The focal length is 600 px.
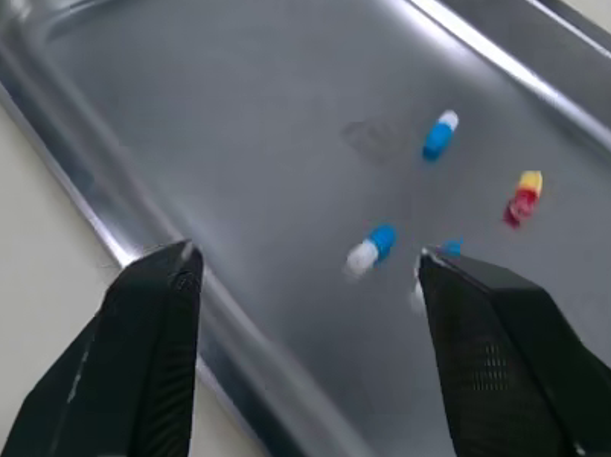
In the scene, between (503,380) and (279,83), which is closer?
(503,380)

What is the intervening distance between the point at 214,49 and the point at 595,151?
16.1cm

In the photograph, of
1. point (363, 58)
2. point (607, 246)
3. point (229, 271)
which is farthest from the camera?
point (363, 58)

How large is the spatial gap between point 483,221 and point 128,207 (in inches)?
4.88

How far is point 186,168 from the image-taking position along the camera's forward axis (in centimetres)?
20.9

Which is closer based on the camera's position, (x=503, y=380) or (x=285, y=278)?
(x=503, y=380)

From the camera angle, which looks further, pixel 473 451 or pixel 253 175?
pixel 253 175

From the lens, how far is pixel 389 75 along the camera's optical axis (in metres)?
0.252

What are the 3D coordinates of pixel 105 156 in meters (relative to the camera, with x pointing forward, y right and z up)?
(0.200, -0.069, 0.025)

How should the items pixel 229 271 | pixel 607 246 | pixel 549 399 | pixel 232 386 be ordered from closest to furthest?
1. pixel 549 399
2. pixel 232 386
3. pixel 229 271
4. pixel 607 246

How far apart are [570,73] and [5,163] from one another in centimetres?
22.5

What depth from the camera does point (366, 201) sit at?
21.3cm

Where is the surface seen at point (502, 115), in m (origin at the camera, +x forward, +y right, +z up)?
(0.248, 0.080, 0.047)

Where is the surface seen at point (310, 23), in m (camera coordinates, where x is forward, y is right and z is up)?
(0.263, 0.001, 0.091)

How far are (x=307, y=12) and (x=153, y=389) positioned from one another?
0.767 ft

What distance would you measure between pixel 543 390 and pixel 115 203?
14.7 cm

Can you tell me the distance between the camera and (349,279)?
0.195 metres

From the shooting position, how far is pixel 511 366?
0.070 metres

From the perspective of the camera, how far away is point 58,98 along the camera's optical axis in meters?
0.213

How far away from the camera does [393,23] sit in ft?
0.891

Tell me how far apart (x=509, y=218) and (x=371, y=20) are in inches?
4.46

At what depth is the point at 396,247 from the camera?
0.204 m

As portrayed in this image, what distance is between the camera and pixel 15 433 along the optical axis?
0.062 m
